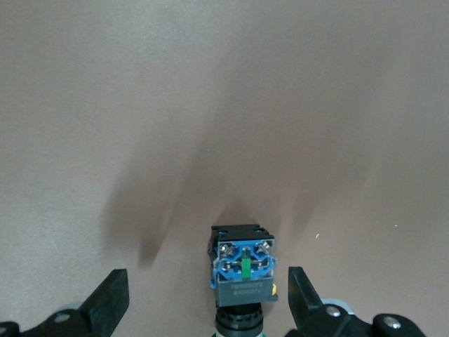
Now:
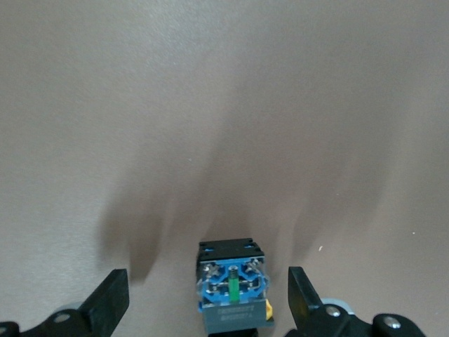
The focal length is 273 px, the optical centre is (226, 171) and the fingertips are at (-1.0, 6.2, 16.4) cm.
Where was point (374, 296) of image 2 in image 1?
[360, 280]
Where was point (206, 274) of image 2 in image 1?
[222, 253]
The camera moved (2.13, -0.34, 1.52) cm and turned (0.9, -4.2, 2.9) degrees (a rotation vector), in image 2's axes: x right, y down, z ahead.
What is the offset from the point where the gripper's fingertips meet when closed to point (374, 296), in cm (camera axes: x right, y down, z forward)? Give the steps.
Match in image 1: (360, 280)
Lens distortion: small
Without the rotation = (360, 280) rotated by (-0.9, 4.2, -2.9) degrees = (393, 282)
Parallax in x = 393 - 374 = 19 px
Pixels from centre = 393 - 226 = 167 px
Depth = (focal length * move right - pixels from centre * move ahead) / parallax = (273 * 2.13 - 167 * 1.52) / 19 = (581.49 - 253.84) / 19 = 327.65 / 19 = 17.2 cm
Right of the camera ~ 9.5 cm
Down from the camera ~ 8.0 cm
Offset = (right, down, depth) - fingertips = (9.5, 8.0, 17.2) - (-1.0, 6.2, 16.4) = (10.5, 1.8, 0.8) cm
Between the fingers? no
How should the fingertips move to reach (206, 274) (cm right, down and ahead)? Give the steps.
Match in image 1: (222, 253)
Lens distortion: small
Without the rotation = (222, 253) rotated by (-0.9, 4.2, -2.9) degrees = (246, 257)
Parallax in x = 246 - 206 = 40 px
Pixels from centre = 246 - 226 = 20 px
Depth = (focal length * move right - pixels from centre * move ahead) / parallax = (273 * 2.13 - 20 * 1.52) / 40 = (581.49 - 30.4) / 40 = 551.09 / 40 = 13.8 cm
Right of the camera = (x - centre x) * depth / focal length = (206 - 226) * 13.8 / 273 = -1.0 cm
Down from the camera = (y - centre y) * depth / focal length = (274 - 171) * 13.8 / 273 = 5.2 cm
Offset = (right, down, depth) - fingertips = (-1.0, 5.2, 13.8) - (-1.0, 6.2, 16.4) = (0.0, -1.0, -2.6) cm
Between the fingers? maybe
